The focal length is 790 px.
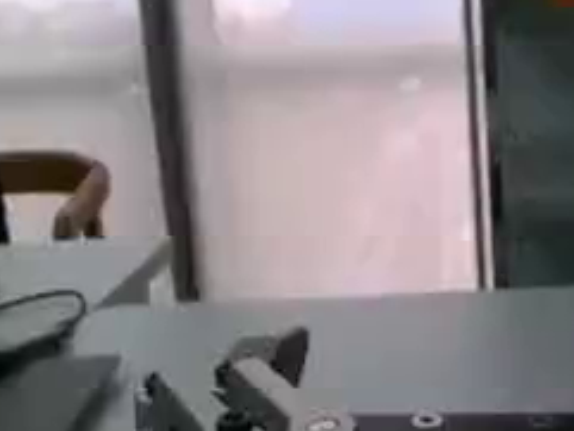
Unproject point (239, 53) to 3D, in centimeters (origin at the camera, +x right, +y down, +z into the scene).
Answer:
(-10.1, -36.0, 176.5)

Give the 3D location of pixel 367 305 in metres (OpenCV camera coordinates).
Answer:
(0.064, 0.069, 0.612)

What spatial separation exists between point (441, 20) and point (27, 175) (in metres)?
0.943

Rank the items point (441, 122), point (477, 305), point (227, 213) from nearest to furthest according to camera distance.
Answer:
point (477, 305)
point (441, 122)
point (227, 213)

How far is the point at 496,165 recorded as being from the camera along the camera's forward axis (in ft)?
3.338

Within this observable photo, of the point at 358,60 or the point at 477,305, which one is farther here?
the point at 358,60

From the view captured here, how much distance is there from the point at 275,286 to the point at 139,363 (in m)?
1.321

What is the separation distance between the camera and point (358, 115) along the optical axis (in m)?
1.732

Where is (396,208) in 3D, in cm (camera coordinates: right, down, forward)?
(25.0, -1.6, 176.6)

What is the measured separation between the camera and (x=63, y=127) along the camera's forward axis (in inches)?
75.57

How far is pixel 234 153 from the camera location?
5.993 feet

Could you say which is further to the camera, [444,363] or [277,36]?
[277,36]

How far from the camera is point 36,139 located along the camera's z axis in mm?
1941

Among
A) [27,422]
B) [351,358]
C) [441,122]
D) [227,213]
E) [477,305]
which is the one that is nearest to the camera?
[27,422]

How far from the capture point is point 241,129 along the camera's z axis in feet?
5.932

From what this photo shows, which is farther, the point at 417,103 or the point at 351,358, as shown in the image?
the point at 417,103

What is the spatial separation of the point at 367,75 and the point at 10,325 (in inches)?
46.39

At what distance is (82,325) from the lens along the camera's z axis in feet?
2.123

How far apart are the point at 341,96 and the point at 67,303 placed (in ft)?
3.711

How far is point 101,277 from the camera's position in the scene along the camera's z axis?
2.493 ft

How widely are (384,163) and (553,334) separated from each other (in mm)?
1242

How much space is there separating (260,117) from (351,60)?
244 millimetres

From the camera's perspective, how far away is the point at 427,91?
5.504ft
